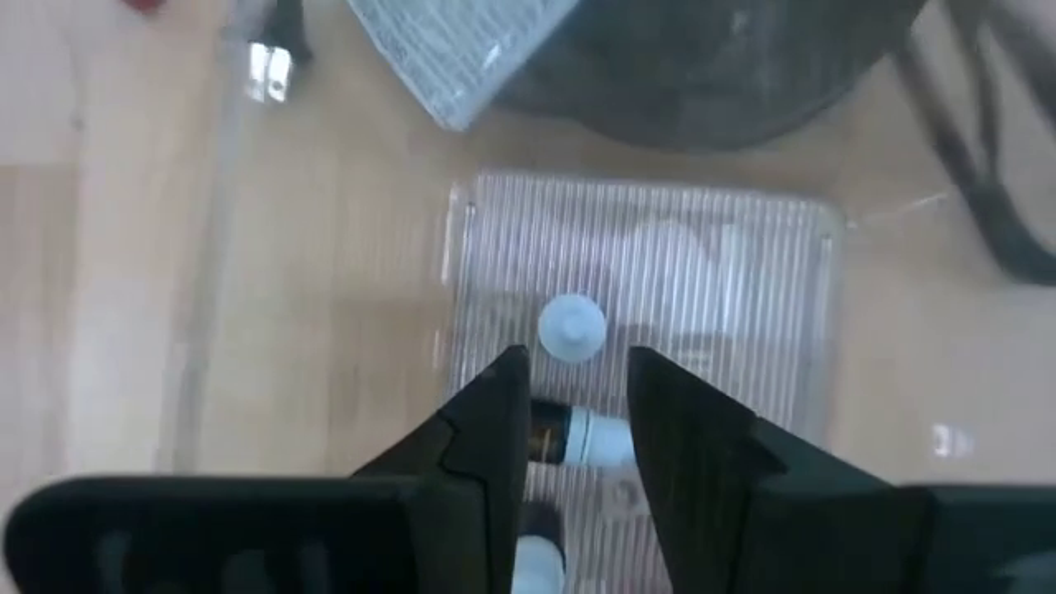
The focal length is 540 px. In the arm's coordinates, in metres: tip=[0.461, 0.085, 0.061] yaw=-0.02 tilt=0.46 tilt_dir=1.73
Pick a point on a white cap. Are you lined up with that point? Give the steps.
White cap: at (573, 327)
Spot straight below the gripper: (577, 371)
Gap right in the picture ≈ -0.001 m
Gap up in the picture ≈ 0.014 m
Picture right, in the arm's axes = (cos(yaw), sin(yaw)) = (cos(-0.02), sin(-0.02)) = (1.000, -0.020)
Picture up, in the arm's axes = (-sin(yaw), cos(yaw)) = (0.020, 1.000)
Move = gap right * picture right + gap up * picture up = -0.001 * (1.000, -0.020) + 0.014 * (0.020, 1.000) = (-0.001, 0.014) m
New position = tip + move = (0.461, 0.085) + (-0.001, 0.014) = (0.460, 0.099) m
Distance to move = sqrt((-0.001)^2 + 0.014^2) = 0.014 m
Lined up (within 0.02 m)? 0.014 < 0.02, so yes
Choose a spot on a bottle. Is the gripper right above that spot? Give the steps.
Bottle: at (581, 441)
Spot straight below the gripper: (577, 371)
Gap right in the picture ≈ 0.000 m
Gap up in the picture ≈ -0.018 m
Picture right, in the arm's axes = (cos(yaw), sin(yaw)) = (cos(-0.02), sin(-0.02)) = (1.000, -0.020)
Picture up, in the arm's axes = (-sin(yaw), cos(yaw)) = (0.020, 1.000)
Move = gap right * picture right + gap up * picture up = 0.000 * (1.000, -0.020) + (-0.018) * (0.020, 1.000) = (0.000, -0.018) m
New position = tip + move = (0.461, 0.085) + (0.000, -0.018) = (0.461, 0.067) m
Distance to move = sqrt(0.000^2 + (-0.018)^2) = 0.018 m
Lined up (within 0.02 m)? 0.018 < 0.02, so yes
